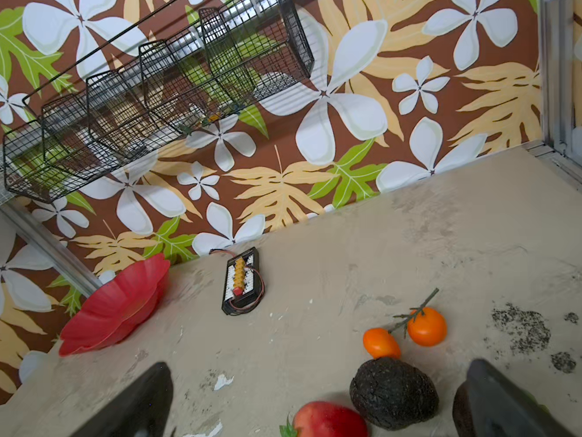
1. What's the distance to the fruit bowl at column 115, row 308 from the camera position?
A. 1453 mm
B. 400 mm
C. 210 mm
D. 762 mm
D.
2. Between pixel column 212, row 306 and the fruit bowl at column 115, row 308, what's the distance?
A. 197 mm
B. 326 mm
B.
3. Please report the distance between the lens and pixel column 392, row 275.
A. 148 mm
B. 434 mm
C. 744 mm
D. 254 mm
B.
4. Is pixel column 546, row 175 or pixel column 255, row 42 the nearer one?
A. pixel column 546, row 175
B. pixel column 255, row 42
A.
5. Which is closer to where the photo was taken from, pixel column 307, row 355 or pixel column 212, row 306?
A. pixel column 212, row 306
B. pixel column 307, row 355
B.
